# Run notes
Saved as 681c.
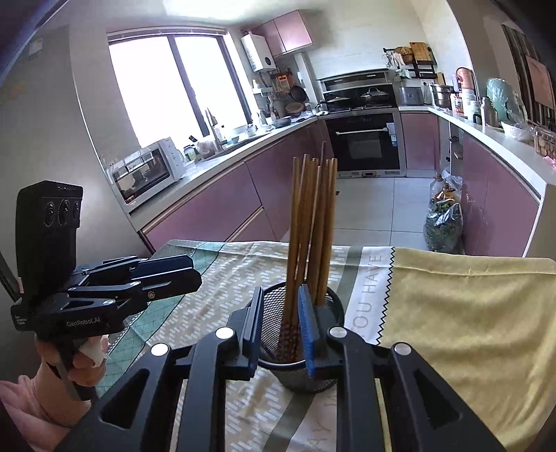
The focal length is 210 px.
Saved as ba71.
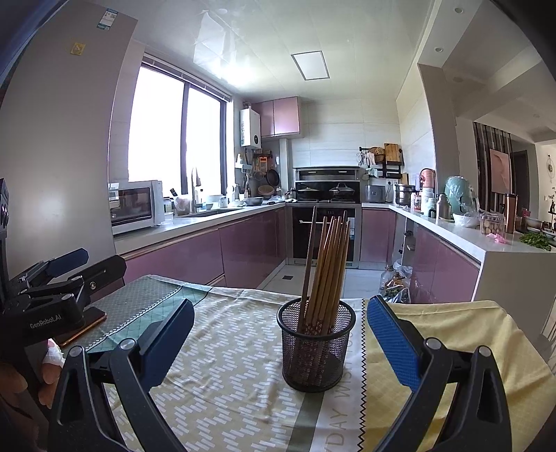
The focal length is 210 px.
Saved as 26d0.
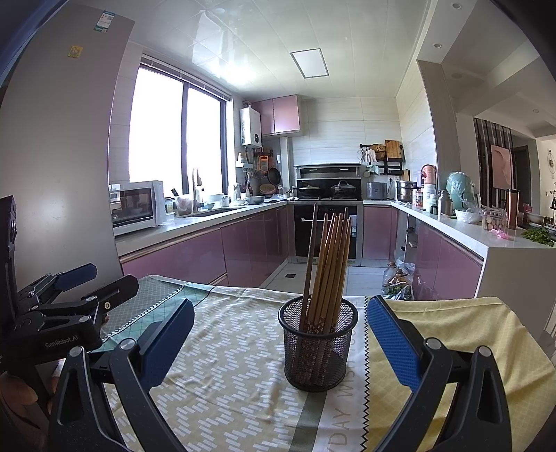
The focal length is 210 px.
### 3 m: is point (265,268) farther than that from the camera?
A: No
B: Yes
A: No

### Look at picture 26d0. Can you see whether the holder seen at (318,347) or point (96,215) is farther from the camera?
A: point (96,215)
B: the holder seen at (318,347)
A: point (96,215)

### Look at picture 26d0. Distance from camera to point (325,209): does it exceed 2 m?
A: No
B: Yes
B: Yes

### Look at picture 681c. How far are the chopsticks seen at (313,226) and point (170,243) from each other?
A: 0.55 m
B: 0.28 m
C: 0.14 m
A: 0.55 m

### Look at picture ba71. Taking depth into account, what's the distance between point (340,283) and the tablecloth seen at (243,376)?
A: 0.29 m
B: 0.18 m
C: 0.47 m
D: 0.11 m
B: 0.18 m

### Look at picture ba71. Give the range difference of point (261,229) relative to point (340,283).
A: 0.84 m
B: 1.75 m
B: 1.75 m

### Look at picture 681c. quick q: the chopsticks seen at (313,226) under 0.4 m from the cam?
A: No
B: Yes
B: Yes

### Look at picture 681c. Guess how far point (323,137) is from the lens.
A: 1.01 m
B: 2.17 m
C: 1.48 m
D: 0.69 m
B: 2.17 m

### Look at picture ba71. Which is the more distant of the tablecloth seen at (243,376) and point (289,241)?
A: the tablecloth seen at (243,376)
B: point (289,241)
B: point (289,241)

